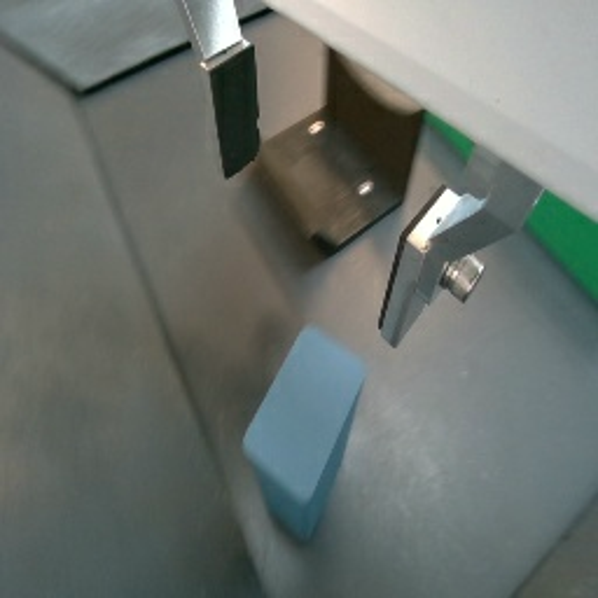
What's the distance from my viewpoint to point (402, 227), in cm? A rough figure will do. About 32 cm.
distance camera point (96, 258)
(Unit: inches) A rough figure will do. About 11 in.
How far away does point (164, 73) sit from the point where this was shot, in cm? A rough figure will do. About 42 cm.
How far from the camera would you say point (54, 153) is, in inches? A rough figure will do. About 12 in.
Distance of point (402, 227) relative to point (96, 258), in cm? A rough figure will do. About 25 cm.
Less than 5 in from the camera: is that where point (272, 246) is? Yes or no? No.
